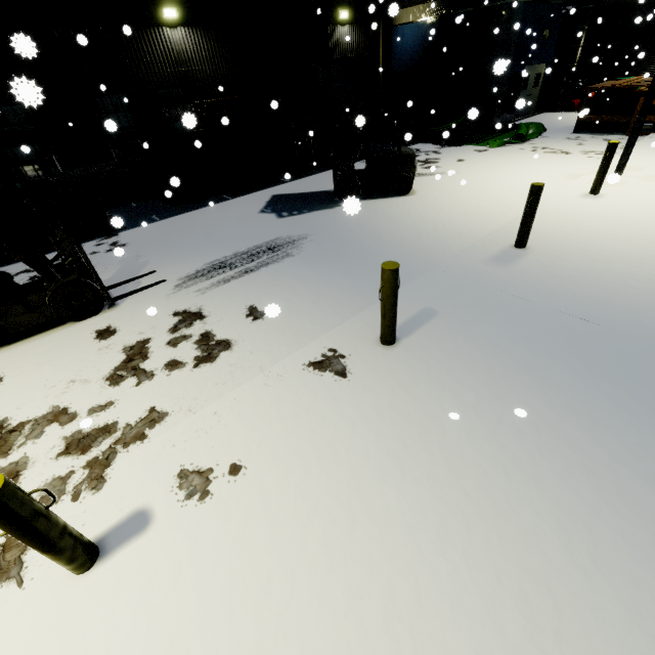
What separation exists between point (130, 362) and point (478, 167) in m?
12.7

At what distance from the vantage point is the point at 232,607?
235 centimetres

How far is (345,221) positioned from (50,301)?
21.5 ft

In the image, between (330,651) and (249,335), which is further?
(249,335)

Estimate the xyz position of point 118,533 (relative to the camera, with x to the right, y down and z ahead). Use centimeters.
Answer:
(-179, 177, 281)

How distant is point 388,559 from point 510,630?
83cm

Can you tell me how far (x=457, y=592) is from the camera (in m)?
2.30

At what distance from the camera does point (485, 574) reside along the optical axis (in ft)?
7.76

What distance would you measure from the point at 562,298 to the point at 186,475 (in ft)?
18.2

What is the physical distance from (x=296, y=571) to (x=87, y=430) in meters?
3.06

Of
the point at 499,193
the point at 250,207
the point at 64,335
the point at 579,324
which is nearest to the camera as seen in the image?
the point at 579,324

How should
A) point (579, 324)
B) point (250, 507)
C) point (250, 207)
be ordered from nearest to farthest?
point (250, 507) < point (579, 324) < point (250, 207)

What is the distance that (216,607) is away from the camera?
2.36m

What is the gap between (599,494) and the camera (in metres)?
2.72

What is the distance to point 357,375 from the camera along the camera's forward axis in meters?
4.04

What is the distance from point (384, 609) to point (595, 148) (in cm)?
1683

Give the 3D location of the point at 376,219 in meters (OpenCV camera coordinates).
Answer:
(1.29, -2.86, 8.67)

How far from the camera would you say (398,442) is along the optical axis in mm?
3258

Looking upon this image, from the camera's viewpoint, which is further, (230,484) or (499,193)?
(499,193)

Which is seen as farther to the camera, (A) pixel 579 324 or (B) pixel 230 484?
(A) pixel 579 324

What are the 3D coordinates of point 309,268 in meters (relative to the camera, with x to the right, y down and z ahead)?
(-0.37, -1.21, 6.75)

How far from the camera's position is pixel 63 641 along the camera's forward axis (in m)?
2.28

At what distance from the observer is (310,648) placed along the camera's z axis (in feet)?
7.02
